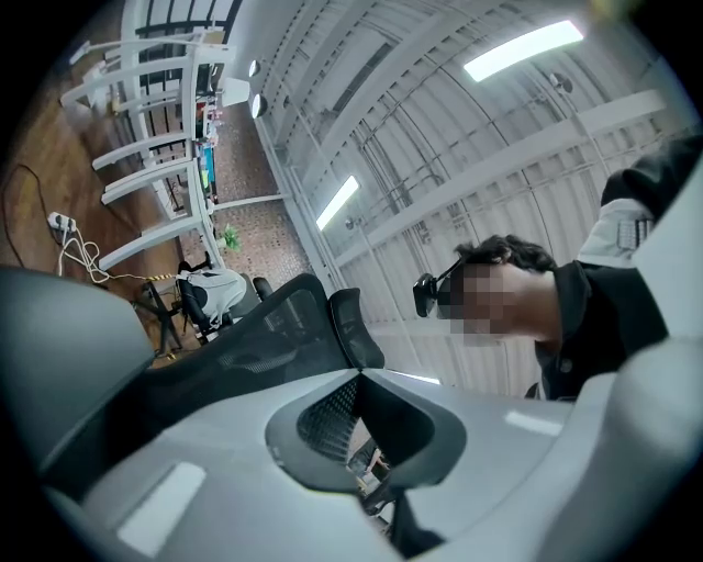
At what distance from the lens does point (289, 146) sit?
3072mm

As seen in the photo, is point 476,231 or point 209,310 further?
point 476,231

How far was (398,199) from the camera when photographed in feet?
6.706

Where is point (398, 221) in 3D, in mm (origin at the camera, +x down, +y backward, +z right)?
(-729, -1858, 506)

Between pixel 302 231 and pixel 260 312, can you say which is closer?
pixel 260 312

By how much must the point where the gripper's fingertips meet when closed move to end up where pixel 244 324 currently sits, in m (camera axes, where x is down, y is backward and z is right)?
(0.027, -0.171, -0.222)

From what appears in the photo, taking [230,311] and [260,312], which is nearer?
[260,312]

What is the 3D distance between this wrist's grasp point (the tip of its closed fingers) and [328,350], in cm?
39.1

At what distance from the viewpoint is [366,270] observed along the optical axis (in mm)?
3004

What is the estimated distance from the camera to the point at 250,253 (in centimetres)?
260.8

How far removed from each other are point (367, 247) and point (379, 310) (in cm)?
135.1

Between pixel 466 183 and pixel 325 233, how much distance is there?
9.158 ft

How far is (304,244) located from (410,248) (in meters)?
2.031

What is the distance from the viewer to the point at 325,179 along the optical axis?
9.220ft

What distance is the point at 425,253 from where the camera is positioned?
206.8cm

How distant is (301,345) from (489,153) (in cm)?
215.4

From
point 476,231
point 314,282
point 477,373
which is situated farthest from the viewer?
point 477,373

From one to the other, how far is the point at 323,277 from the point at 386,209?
173.6cm

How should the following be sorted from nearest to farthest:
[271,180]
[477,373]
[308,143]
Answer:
1. [477,373]
2. [308,143]
3. [271,180]

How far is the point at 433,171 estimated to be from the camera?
5.211ft

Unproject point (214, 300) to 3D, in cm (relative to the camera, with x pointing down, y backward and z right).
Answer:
(11.8, -91.9, -94.5)

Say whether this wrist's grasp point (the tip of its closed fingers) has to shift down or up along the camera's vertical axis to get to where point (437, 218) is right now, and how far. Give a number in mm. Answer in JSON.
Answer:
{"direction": "up", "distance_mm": 814}

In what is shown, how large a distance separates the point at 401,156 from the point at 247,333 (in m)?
2.382

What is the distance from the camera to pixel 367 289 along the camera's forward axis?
10.403 ft

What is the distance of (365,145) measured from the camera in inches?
79.35

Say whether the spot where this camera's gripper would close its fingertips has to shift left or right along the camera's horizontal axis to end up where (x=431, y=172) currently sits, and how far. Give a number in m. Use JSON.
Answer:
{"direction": "right", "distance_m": 0.864}

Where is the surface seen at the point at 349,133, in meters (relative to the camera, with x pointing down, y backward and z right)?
(-2.328, -2.063, -0.084)
